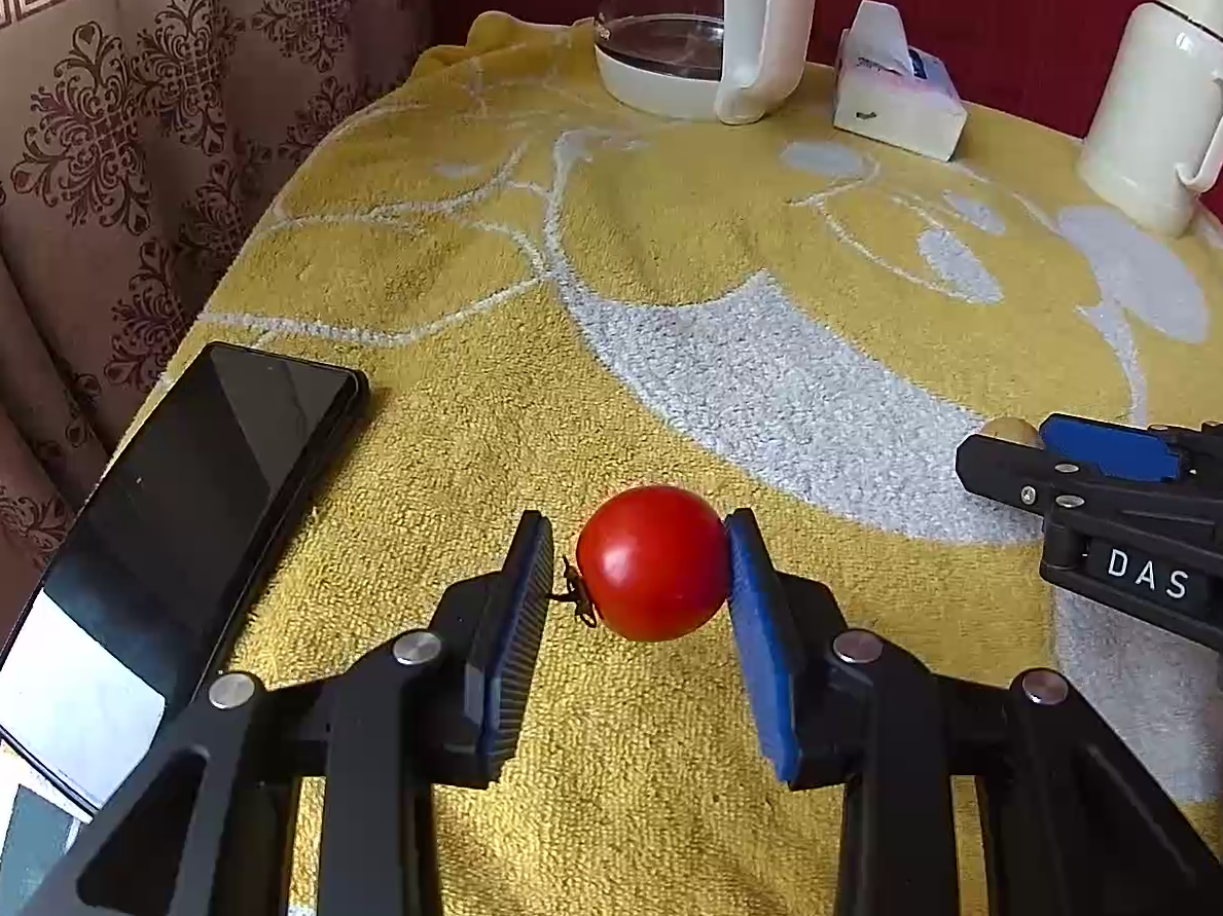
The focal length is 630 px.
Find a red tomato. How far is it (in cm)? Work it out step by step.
Position in the image: (651, 552)
Opposite edges: (589, 592), (722, 531)
Size in the image = sqrt((722 - 589)**2 + (592 - 531)**2) = 146 px
Real size ~ 2.6 cm
Distance = focal length * real size / size in the image = 630 * 2.6 / 146 = 11.2 cm
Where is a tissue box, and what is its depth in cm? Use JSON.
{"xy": [897, 93], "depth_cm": 38.1}
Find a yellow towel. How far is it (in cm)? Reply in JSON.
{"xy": [577, 297], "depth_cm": 24.7}
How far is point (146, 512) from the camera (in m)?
0.143
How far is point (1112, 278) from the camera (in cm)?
31.1
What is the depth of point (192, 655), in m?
0.117
